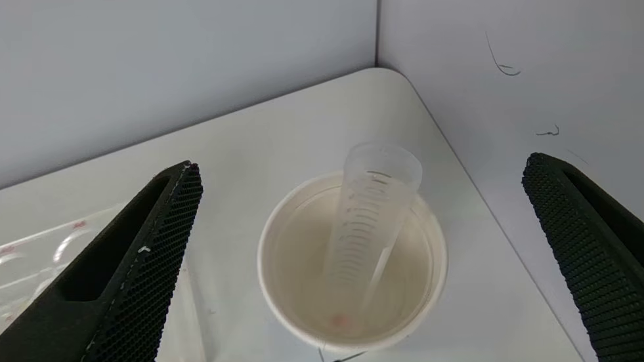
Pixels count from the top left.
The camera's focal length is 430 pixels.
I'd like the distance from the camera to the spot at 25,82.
26.9 centimeters.

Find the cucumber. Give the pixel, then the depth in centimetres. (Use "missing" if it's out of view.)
missing

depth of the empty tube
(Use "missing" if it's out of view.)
18.6 centimeters.

